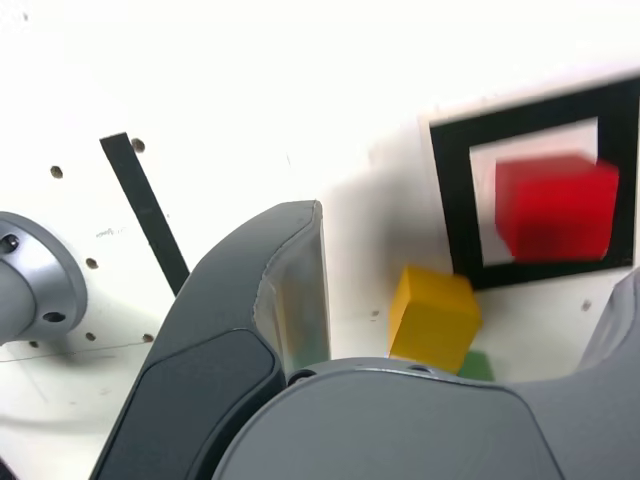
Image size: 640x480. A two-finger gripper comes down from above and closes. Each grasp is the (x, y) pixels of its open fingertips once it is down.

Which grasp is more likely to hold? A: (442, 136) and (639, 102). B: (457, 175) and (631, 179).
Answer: B

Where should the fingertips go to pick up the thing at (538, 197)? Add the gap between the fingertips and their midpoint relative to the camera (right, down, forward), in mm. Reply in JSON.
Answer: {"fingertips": [[528, 272], [566, 111]], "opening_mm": 87, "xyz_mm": [119, -22, 201]}

